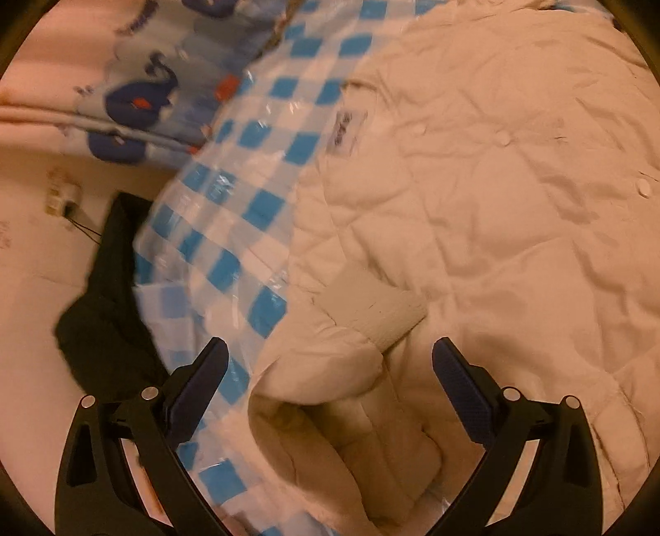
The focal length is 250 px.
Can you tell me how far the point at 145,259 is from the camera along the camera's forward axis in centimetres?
37.0

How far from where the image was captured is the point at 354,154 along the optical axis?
0.923ft

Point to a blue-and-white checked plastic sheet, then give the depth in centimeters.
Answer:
[231,231], 34.3 centimeters

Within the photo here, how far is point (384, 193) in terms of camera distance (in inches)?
9.58

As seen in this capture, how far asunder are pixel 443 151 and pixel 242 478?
1.259 ft

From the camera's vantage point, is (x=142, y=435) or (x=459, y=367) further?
(x=459, y=367)

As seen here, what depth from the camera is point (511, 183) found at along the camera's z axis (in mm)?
147

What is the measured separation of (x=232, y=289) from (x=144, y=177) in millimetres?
579

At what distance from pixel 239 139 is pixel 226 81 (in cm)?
41.5

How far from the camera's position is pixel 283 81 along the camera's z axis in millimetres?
371

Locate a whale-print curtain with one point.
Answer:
(140, 91)

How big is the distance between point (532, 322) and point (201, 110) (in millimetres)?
841

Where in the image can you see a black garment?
(103,330)

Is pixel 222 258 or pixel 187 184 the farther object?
pixel 187 184

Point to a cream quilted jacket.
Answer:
(495, 198)

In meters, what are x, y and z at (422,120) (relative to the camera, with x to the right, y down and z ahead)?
(0.101, -0.161, 0.227)

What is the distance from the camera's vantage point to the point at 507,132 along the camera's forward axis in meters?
0.16

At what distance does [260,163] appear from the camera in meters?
0.36

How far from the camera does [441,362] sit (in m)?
0.10

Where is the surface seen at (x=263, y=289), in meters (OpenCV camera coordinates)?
(-0.077, 0.024, 0.294)

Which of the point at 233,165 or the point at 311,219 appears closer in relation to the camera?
the point at 311,219
